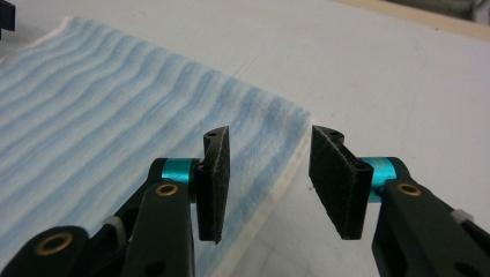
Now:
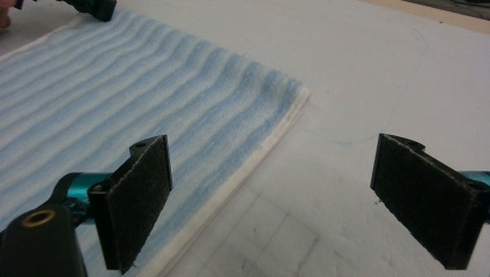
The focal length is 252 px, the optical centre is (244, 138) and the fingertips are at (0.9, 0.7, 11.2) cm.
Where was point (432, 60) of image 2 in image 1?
[435, 73]
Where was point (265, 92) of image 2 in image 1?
[269, 123]
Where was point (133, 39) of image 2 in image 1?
[108, 60]
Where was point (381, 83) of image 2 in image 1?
[388, 102]
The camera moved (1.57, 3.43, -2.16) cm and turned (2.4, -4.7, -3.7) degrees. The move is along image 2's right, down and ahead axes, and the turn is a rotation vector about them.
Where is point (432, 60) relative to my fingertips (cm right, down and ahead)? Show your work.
In image 1: (435, 73)
Lens distortion: small
With the camera's turn undone = (435, 73) rotated by (-2.4, 4.7, 3.7) degrees = (472, 94)
Shift in x = 472 − 432 = 40 px
Pixels from centre = 472 − 244 = 228 px
Depth = (focal length × move right − pixels from centre × move ahead) ÷ shift = (252 × 1.57 − 228 × (-2.16)) ÷ 40 = (395.64 − (-492.48)) ÷ 40 = 888.12 ÷ 40 = 22.2 cm
Right of the camera ≈ 16.8 cm
Down from the camera ≈ -6.9 cm
From the fingertips = (right, down, depth) − fingertips = (16.8, -6.9, 22.2) − (0.9, 0.7, 11.2) = (15.9, -7.6, 11.0) cm
Between the fingers? no
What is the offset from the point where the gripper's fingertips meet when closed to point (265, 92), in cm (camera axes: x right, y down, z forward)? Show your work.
In image 1: (269, 123)
Lens distortion: small
With the camera's turn undone = (269, 123) rotated by (-2.4, 4.7, 3.7) degrees = (291, 136)
Shift in y = 136 − 92 = 44 px
Pixels from centre = 136 − 138 = -2 px
Depth = (focal length × move down − pixels from centre × move ahead) ÷ shift = (252 × 3.43 − (-2) × (-2.16)) ÷ 44 = (864.36 − 4.32) ÷ 44 = 860.04 ÷ 44 = 19.5 cm
Right of the camera = (x − centre x) × depth ÷ focal length = (265 − 244) × 19.5 ÷ 252 = 1.6 cm
Down from the camera = (y − centre y) × depth ÷ focal length = (92 − 138) × 19.5 ÷ 252 = -3.6 cm
From the fingertips = (right, down, depth) − fingertips = (1.6, -3.6, 19.5) − (0.9, 0.7, 11.2) = (0.7, -4.3, 8.3) cm
Between the fingers? no
